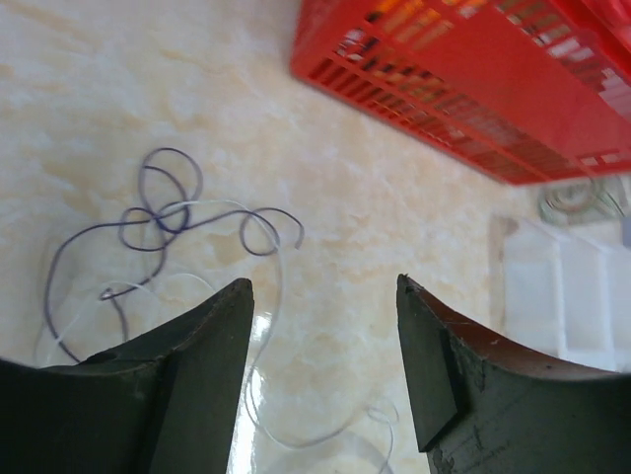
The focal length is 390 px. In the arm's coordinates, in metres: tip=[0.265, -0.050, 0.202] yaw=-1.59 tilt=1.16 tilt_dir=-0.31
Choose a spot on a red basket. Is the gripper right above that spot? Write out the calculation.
Red basket: at (514, 86)
Where the gripper would land: (196, 302)
Error right in the picture ≈ 0.218 m
Error up in the picture ≈ 0.182 m
Picture right, in the arm's axes = (cos(yaw), sin(yaw)) = (cos(-1.59), sin(-1.59)) = (-0.019, -1.000)
Picture up, in the arm's axes = (-sin(yaw), cos(yaw)) = (1.000, -0.019)
Move = error right × picture right + error up × picture up = 0.218 × (-0.019, -1.000) + 0.182 × (1.000, -0.019) = (0.178, -0.221) m
Target = tip + move = (0.265, -0.050) + (0.178, -0.221) = (0.443, -0.271) m
Distance to move = √(0.178² + (-0.221)²) = 0.284 m
Lined up (within 0.02 m)? 0.284 ≥ 0.02, so no
